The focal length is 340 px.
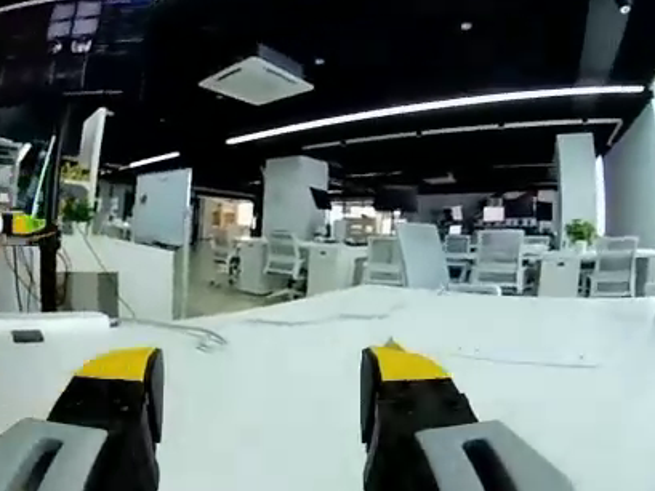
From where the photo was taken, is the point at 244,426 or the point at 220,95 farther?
the point at 220,95

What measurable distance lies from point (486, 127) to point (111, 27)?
5.198m

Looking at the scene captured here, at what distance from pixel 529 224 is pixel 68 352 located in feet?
19.145

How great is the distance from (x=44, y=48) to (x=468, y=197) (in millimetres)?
5479

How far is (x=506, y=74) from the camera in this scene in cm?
312.2

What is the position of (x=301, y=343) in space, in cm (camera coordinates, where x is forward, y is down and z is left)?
(57.5, 17.2, 4.0)

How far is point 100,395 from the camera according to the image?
2.71 inches

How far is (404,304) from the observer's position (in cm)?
91.3

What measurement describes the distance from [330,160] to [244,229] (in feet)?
5.543

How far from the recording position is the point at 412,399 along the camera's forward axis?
84mm

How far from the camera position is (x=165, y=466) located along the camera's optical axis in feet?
0.669

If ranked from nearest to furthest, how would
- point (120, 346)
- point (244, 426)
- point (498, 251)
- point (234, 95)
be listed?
point (244, 426), point (120, 346), point (498, 251), point (234, 95)

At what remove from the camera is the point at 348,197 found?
202.01 inches

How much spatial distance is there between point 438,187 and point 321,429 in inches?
209.64

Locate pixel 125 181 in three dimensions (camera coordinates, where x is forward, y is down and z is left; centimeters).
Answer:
(438.1, -91.8, 303.0)

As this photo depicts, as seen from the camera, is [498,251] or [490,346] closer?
[490,346]

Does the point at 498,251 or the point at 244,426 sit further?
the point at 498,251

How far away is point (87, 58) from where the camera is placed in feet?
2.029

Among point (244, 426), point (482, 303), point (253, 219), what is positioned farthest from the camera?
point (253, 219)

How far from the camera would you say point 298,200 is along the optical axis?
4.927m

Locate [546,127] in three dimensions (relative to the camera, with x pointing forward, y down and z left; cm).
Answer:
(436.0, -168.0, -364.0)

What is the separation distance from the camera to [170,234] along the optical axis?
2.397 metres

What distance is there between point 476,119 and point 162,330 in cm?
505.5
